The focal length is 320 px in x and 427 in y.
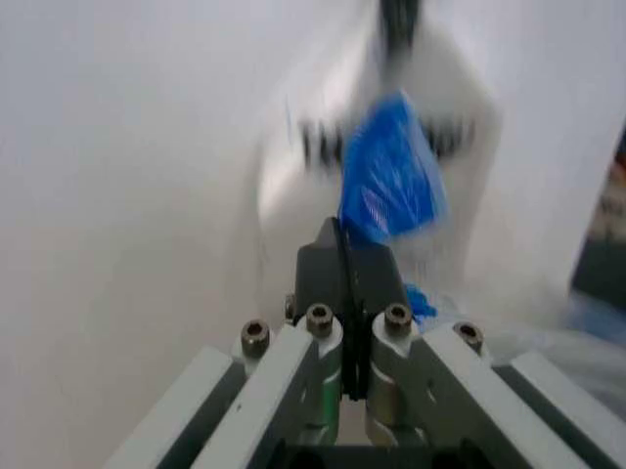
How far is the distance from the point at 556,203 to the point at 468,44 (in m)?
0.322

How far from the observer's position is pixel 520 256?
597 mm

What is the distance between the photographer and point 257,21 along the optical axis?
342mm

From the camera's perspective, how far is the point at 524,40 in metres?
0.457

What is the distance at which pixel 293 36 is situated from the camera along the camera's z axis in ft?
1.172

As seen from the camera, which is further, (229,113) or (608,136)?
(608,136)

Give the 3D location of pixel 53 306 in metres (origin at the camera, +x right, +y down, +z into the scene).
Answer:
(-0.298, 0.058, 0.364)

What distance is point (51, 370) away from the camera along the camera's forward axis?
385 mm

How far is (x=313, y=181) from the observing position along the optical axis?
0.360 meters

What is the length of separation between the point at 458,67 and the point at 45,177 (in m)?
0.487

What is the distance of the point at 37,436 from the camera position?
40.5cm

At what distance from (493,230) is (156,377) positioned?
0.564 m

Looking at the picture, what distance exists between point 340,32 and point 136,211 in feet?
0.928

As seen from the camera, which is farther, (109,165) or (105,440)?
(105,440)

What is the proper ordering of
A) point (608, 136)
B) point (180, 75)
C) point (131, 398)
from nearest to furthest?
1. point (180, 75)
2. point (131, 398)
3. point (608, 136)

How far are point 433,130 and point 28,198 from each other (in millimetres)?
477

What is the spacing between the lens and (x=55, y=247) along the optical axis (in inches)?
13.63

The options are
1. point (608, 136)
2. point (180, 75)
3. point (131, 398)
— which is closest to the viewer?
point (180, 75)

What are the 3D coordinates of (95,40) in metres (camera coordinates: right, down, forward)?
(-0.209, -0.144, 0.304)

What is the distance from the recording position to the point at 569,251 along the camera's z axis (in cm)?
64.2

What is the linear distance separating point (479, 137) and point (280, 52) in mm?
289

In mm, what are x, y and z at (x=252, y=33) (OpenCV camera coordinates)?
(-63, -168, 344)

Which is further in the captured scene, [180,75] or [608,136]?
[608,136]
